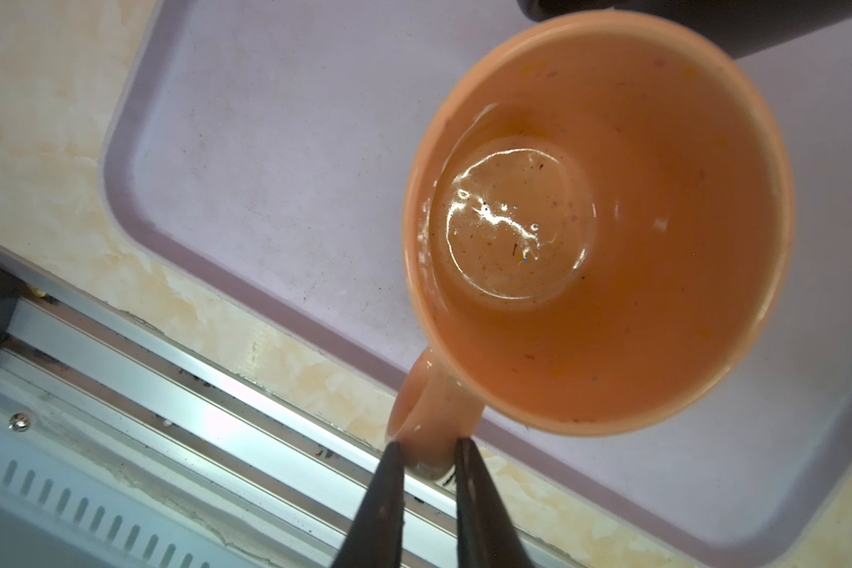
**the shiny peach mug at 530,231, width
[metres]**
about 0.088 m

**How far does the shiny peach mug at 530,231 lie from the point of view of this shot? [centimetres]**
about 16.3 cm

